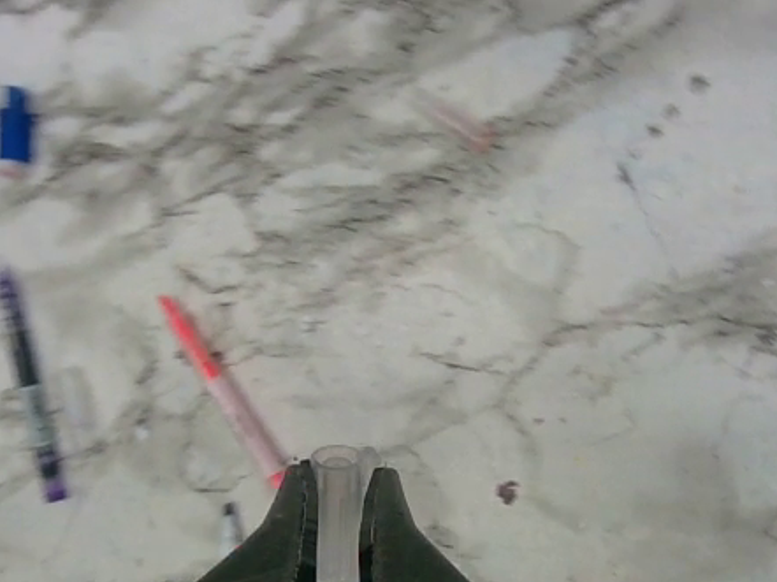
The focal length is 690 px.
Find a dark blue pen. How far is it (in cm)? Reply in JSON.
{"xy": [50, 468], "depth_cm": 33.9}
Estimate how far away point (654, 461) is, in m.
0.244
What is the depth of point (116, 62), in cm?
30.0
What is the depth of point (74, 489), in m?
0.341
